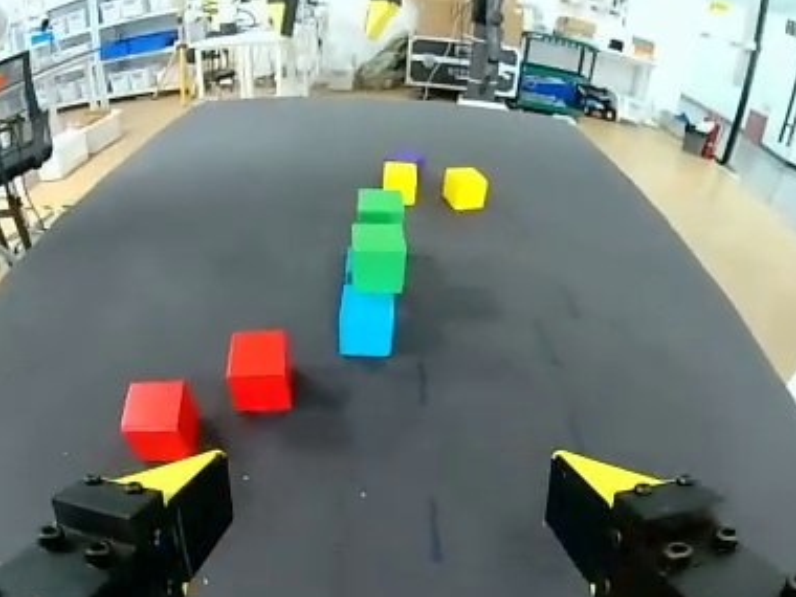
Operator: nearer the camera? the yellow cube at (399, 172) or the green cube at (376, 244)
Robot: the green cube
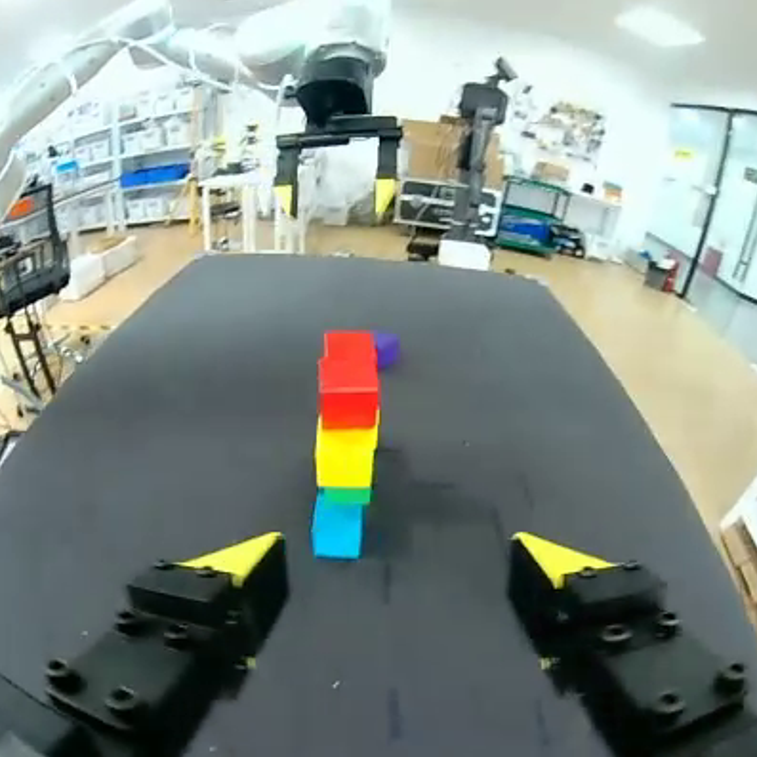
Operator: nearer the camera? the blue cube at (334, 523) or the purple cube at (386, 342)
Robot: the blue cube
